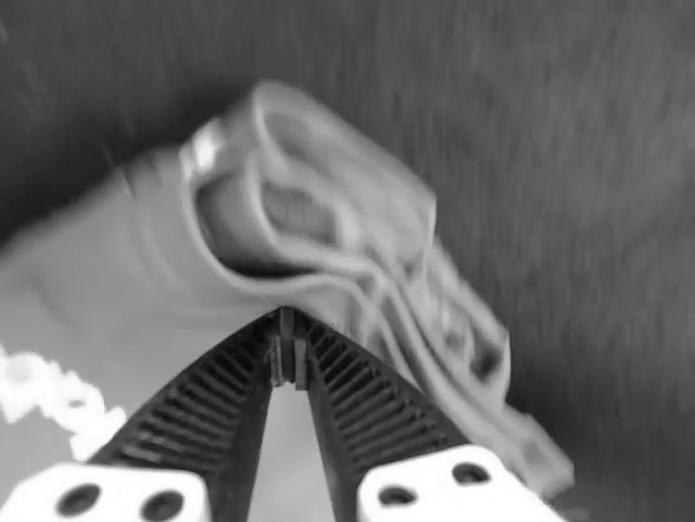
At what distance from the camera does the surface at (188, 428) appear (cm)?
8.7 cm
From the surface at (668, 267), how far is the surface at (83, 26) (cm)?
18.9 cm
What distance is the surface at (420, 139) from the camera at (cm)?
14.6 cm
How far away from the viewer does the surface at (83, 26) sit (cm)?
14.8 cm
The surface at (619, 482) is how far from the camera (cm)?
15.4 cm
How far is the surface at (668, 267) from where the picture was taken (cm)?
14.5 cm
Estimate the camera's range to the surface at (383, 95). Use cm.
14.5 cm
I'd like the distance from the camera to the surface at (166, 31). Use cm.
14.7 cm
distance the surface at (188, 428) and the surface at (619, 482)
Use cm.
13.7 cm
